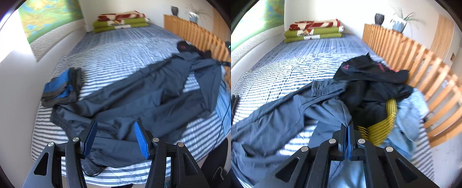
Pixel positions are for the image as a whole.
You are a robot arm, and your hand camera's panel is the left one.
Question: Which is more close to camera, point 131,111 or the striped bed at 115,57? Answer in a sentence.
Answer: Point 131,111 is closer to the camera.

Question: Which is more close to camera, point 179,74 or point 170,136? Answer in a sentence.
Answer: Point 170,136 is closer to the camera.

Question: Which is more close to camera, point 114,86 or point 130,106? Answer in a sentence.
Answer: Point 130,106 is closer to the camera.

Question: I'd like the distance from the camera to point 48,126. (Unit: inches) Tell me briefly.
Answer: Roughly 14.0 inches.

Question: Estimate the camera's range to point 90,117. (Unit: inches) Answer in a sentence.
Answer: Point 90,117 sits about 12.8 inches away.

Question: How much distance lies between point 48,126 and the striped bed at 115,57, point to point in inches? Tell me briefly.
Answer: Around 23.1 inches.

